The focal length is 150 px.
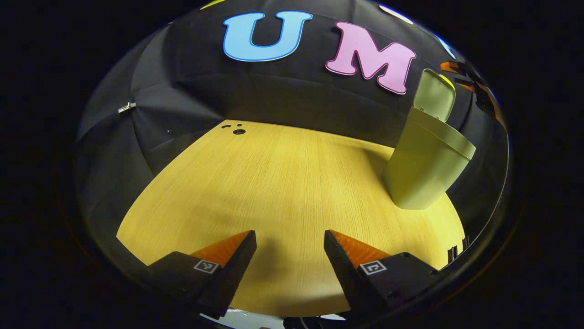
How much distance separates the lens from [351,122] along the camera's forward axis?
0.581 m

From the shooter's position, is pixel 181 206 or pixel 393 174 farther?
pixel 393 174

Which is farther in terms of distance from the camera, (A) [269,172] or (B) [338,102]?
(B) [338,102]

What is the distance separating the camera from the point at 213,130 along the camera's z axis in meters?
0.570

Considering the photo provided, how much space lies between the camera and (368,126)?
57.6 cm

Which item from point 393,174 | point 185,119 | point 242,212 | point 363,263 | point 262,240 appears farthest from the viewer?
point 185,119

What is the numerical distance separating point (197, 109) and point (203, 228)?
0.628 m

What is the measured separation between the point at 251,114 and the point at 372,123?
54.0cm

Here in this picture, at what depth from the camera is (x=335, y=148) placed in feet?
1.823

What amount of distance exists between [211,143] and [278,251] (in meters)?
0.465

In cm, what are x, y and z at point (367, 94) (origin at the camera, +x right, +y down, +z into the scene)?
(28.5, -32.8, 46.0)

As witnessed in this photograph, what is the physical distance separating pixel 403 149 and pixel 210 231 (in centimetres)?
51.9

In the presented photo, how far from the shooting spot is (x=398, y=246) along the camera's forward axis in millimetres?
224

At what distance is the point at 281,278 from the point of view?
172 mm

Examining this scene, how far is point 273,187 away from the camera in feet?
1.145

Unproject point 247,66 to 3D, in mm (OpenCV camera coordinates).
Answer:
(-182, -443, 415)

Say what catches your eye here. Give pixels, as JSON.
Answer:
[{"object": "bin", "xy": [424, 164]}]

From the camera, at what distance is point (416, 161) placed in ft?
0.871
